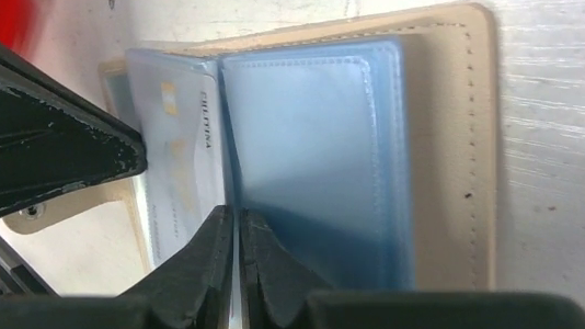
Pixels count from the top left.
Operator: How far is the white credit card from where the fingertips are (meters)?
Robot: 0.050 metres
